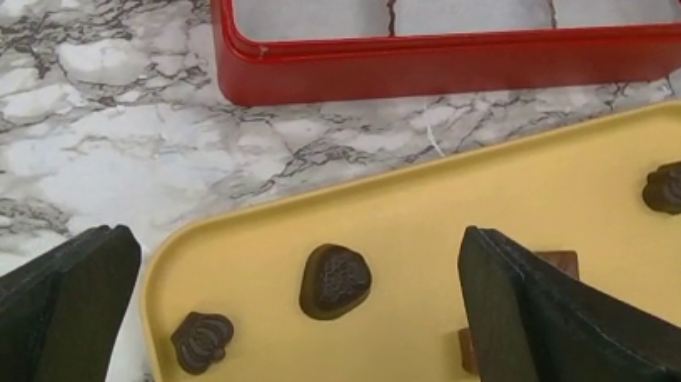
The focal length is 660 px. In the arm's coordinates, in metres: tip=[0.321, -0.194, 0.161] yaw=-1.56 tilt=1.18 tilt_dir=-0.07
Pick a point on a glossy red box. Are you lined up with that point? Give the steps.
Glossy red box: at (451, 60)
Going straight down, the gripper lands at: (244, 299)
Error right in the picture ≈ 0.082 m
Error up in the picture ≈ 0.099 m
Picture right, in the arm's axes = (cos(yaw), sin(yaw)) = (cos(-1.56), sin(-1.56)) = (0.011, -1.000)
Picture up, in the arm's axes = (-sin(yaw), cos(yaw)) = (1.000, 0.011)
Move = error right × picture right + error up × picture up = 0.082 × (0.011, -1.000) + 0.099 × (1.000, 0.011) = (0.100, -0.081) m
Goal = tip + move = (0.321, -0.194) + (0.100, -0.081) = (0.421, -0.275) m
Distance to move = √(0.100² + (-0.081)²) = 0.129 m
Lined up (within 0.02 m)? 0.129 ≥ 0.02, so no
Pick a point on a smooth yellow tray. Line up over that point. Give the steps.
Smooth yellow tray: at (401, 364)
Going straight down, the gripper lands at: (244, 299)
Error right in the picture ≈ 0.070 m
Error up in the picture ≈ -0.027 m
Picture right, in the arm's axes = (cos(yaw), sin(yaw)) = (cos(-1.56), sin(-1.56)) = (0.011, -1.000)
Picture up, in the arm's axes = (-sin(yaw), cos(yaw)) = (1.000, 0.011)
Move = error right × picture right + error up × picture up = 0.070 × (0.011, -1.000) + (-0.027) × (1.000, 0.011) = (-0.026, -0.070) m
Goal = tip + move = (0.321, -0.194) + (-0.026, -0.070) = (0.295, -0.264) m
Distance to move = √((-0.026)² + (-0.070)²) = 0.075 m
Lined up already (within 0.02 m)? 0.075 ≥ 0.02, so no
